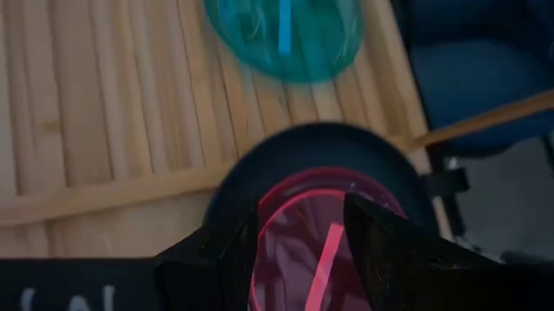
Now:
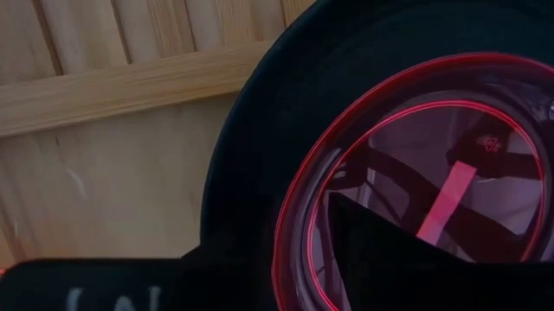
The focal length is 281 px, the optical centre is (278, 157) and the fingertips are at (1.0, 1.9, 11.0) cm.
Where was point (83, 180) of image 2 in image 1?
[111, 242]
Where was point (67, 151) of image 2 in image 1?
[106, 225]
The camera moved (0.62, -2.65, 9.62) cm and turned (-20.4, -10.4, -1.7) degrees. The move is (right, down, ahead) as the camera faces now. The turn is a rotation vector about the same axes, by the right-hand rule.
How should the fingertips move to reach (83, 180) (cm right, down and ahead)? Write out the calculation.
Match in image 1: (111, 242)
Lens distortion: small
Without the rotation = (111, 242) rotated by (20.4, 10.4, 1.7) degrees = (178, 133)
Parallax in x = 178 - 83 = 95 px
Pixels from centre = 178 - 278 = -100 px
Depth = (focal length · move right - pixels from centre · move ahead) / parallax = (281 · 0.62 - (-100) · 9.62) / 95 = (174.22 - (-962)) / 95 = 1136.22 / 95 = 12.0 cm
Right of the camera = (x - centre x) · depth / focal length = (83 - 278) · 12.0 / 281 = -8.3 cm
Down from the camera = (y - centre y) · depth / focal length = (180 - 157) · 12.0 / 281 = 1.0 cm
Offset = (right, down, depth) - fingertips = (-8.3, 1.0, 12.0) - (1.0, 1.9, 11.0) = (-9.3, -0.9, 1.0) cm
If I closed now, would that point be between the fingertips? no
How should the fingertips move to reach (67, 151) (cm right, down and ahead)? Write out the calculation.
Match in image 1: (106, 225)
Lens distortion: small
Without the rotation = (106, 225) rotated by (20.4, 10.4, 1.7) degrees = (172, 118)
Parallax in x = 172 - 67 = 105 px
Pixels from centre = 172 - 278 = -106 px
Depth = (focal length · move right - pixels from centre · move ahead) / parallax = (281 · 0.62 - (-106) · 9.62) / 105 = (174.22 - (-1019.72)) / 105 = 1193.94 / 105 = 11.4 cm
Right of the camera = (x - centre x) · depth / focal length = (67 - 278) · 11.4 / 281 = -8.6 cm
Down from the camera = (y - centre y) · depth / focal length = (151 - 157) · 11.4 / 281 = -0.2 cm
Offset = (right, down, depth) - fingertips = (-8.6, -0.2, 11.4) - (1.0, 1.9, 11.0) = (-9.6, -2.1, 0.4) cm
If I closed now, would that point be between the fingertips? no
